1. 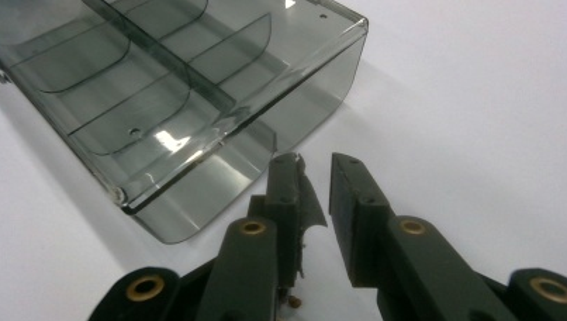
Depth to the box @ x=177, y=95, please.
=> 174mm
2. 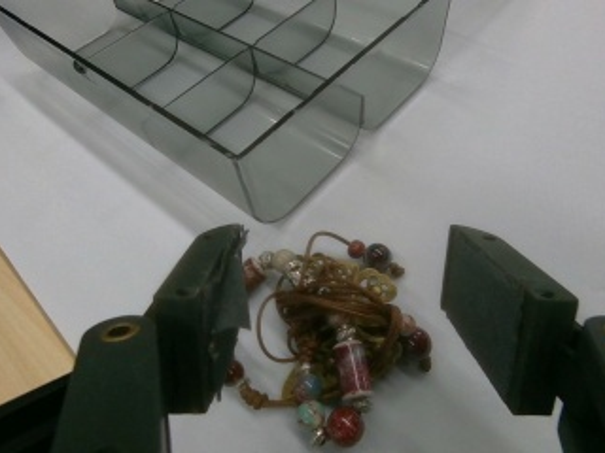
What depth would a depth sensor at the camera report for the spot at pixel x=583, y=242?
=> 144mm
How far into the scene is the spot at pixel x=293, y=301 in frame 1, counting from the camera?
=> 119mm
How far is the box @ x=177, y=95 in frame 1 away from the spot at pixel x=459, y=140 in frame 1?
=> 156mm
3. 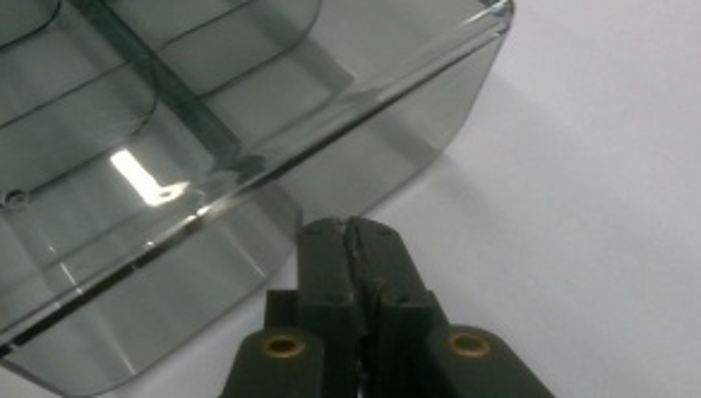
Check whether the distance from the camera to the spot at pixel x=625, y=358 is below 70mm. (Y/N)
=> N
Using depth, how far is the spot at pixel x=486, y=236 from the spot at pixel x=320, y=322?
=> 113mm
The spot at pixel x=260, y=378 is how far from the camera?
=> 63mm
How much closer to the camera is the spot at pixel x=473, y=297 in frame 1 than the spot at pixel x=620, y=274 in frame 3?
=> 126mm
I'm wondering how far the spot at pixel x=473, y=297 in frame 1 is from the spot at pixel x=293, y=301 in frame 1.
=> 81mm
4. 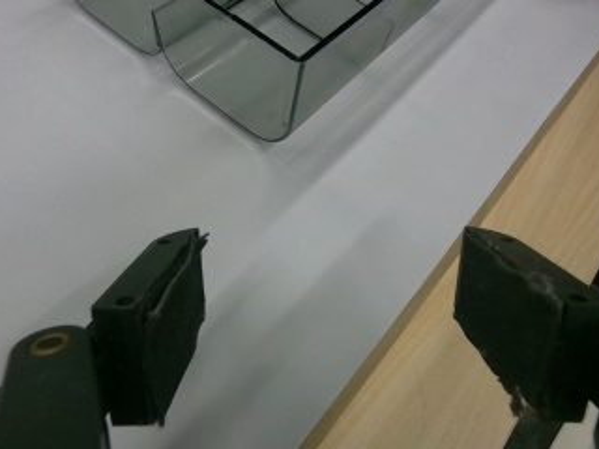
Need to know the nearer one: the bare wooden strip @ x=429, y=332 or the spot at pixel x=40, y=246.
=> the spot at pixel x=40, y=246
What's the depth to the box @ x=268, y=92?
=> 127mm
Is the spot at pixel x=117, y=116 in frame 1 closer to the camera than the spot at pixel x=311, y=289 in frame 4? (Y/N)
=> N
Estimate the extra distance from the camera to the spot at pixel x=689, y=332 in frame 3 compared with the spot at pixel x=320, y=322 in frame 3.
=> 90mm
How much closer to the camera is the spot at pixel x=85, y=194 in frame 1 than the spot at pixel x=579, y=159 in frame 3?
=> 57mm
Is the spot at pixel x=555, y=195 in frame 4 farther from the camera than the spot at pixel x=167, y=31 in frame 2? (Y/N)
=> N
